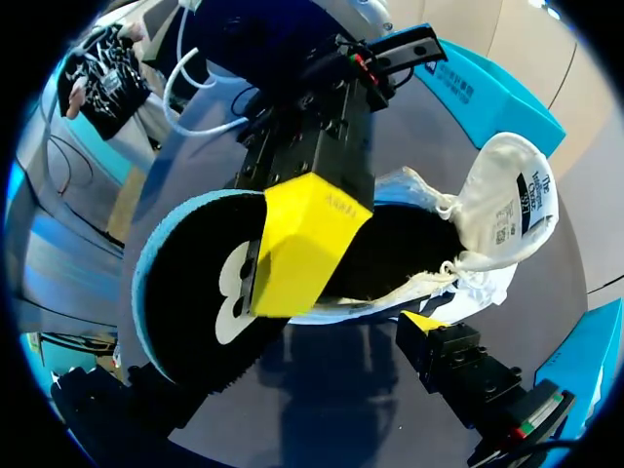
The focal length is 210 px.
how far away is pixel column 407, row 74 from the camera in this shot
Use inches. Answer in JSON.
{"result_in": 15.6}

Pixel column 363, row 333 and pixel column 168, row 154: distance? Use inches. Answer in JSON.
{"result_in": 18.0}

Please give distance of pixel column 395, row 147 from pixel column 407, row 74. Use inches. Answer in JSON.
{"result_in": 14.2}

I'd like the distance from the camera to pixel column 175, row 143. Use inches. Answer in JSON.
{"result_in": 12.2}

Answer this for the image: pixel column 363, row 333 closer to the camera than pixel column 455, row 169? Answer in JSON.
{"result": true}

Depth to pixel column 406, row 144, please. Use inches. Answer in JSON.
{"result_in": 10.9}

